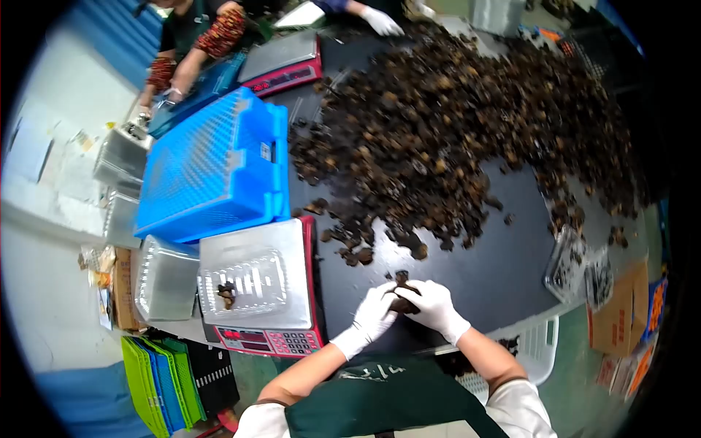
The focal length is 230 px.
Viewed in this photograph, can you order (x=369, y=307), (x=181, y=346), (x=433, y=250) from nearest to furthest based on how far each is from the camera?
(x=369, y=307) → (x=433, y=250) → (x=181, y=346)

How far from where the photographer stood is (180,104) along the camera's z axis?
63.5 centimetres

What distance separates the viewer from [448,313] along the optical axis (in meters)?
0.366

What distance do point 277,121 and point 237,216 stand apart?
306 millimetres

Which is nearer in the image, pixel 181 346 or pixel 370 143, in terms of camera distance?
pixel 370 143

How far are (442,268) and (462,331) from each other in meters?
0.148

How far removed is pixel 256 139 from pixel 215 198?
0.693 ft

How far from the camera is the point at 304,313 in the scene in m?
0.394

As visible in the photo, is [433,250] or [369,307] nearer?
[369,307]

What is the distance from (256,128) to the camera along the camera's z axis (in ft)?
1.790

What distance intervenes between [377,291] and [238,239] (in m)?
0.319

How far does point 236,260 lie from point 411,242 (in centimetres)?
38.8

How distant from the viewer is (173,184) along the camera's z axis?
49.0cm

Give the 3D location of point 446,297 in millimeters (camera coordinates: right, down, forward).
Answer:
(200, 145, 382)

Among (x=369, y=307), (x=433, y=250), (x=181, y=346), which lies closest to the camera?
(x=369, y=307)

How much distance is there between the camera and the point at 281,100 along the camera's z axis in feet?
2.203

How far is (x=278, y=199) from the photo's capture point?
560 mm

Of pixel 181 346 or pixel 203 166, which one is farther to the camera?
pixel 181 346

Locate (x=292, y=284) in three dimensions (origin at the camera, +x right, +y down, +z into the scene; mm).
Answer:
(-96, 120, 412)

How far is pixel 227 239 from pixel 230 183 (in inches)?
5.04

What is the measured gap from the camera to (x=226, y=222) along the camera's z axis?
1.765 ft

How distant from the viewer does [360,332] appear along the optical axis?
39.8cm

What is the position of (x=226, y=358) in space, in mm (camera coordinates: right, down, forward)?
(-805, 948, 1194)
